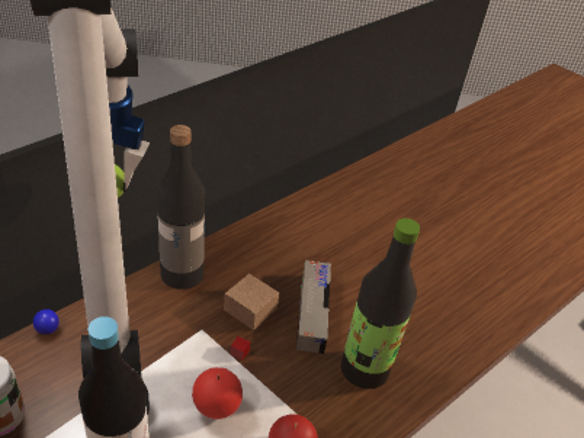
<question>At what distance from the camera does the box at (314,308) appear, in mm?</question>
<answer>approximately 1070 millimeters</answer>
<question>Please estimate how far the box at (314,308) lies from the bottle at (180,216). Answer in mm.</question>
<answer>approximately 263 millimeters</answer>
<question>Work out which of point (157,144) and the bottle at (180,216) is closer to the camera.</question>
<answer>the bottle at (180,216)</answer>
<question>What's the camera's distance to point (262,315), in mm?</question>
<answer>approximately 1069 millimeters</answer>
